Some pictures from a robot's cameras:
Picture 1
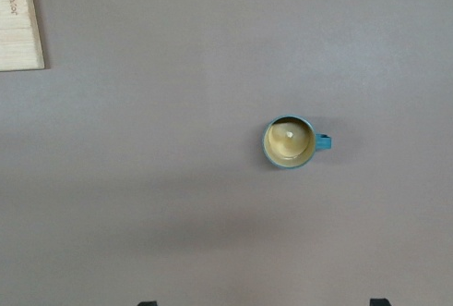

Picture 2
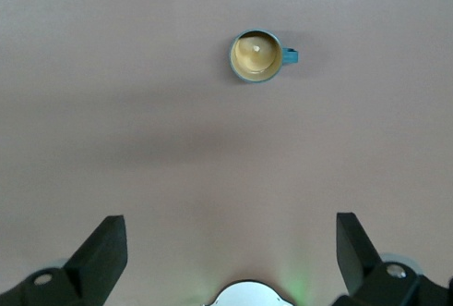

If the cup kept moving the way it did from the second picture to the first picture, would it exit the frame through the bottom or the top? the bottom
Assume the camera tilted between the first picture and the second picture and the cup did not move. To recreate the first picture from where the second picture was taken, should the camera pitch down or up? up
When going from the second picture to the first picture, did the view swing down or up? up
